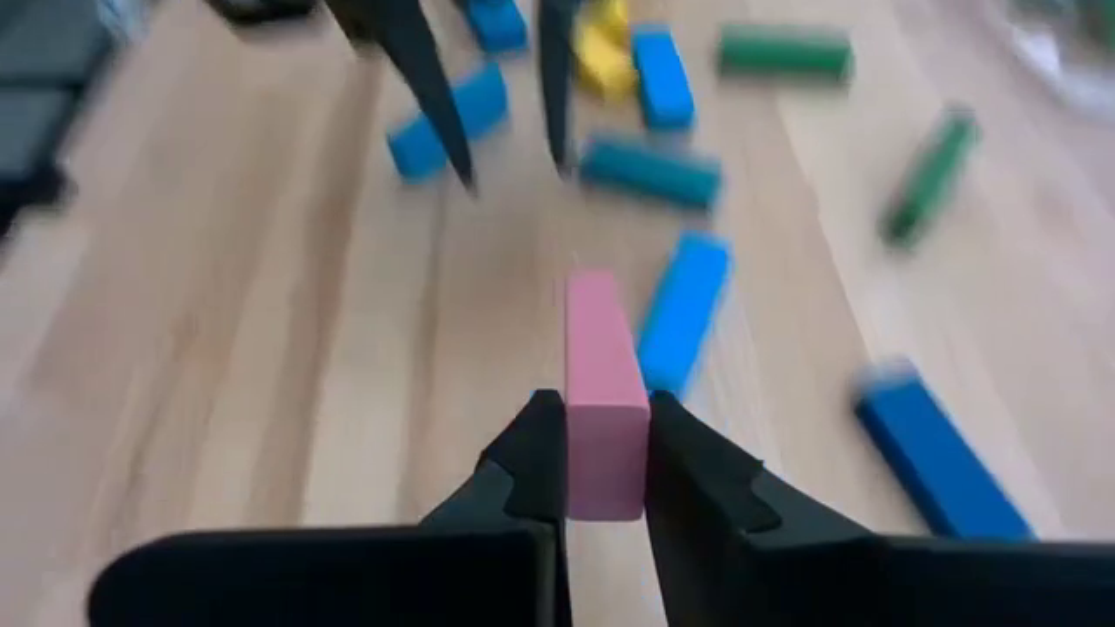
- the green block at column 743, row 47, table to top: 0.015 meters
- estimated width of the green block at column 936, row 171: 0.019 meters
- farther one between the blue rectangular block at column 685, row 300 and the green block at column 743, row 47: The green block
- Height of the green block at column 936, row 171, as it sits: 0.024 meters
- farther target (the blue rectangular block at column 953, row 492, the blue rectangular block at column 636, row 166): The blue rectangular block at column 636, row 166
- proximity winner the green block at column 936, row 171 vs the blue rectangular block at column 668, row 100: The green block
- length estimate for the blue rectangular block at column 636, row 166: 0.070 meters
